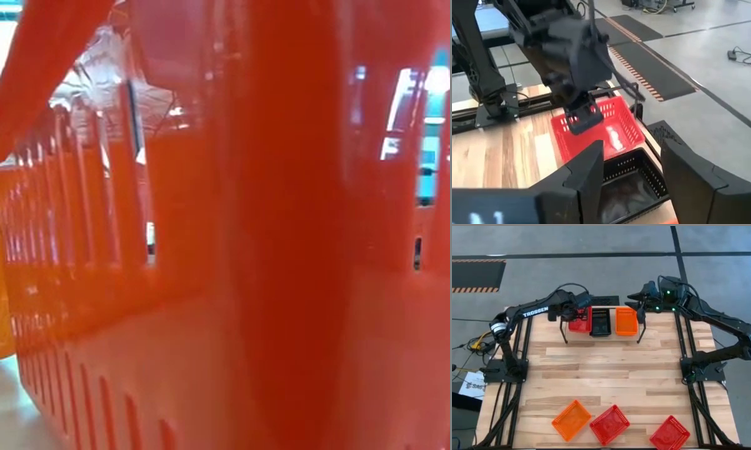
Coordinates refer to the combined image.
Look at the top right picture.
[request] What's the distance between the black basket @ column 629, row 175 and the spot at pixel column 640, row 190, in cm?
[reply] 3.8 cm
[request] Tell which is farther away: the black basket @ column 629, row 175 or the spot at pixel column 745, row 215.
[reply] the black basket @ column 629, row 175
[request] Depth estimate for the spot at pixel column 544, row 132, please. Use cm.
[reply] 62.7 cm
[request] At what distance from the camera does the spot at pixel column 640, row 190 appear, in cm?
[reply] 40.9 cm
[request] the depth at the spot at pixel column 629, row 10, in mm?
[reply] 4744 mm
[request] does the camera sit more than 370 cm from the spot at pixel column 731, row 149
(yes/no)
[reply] no
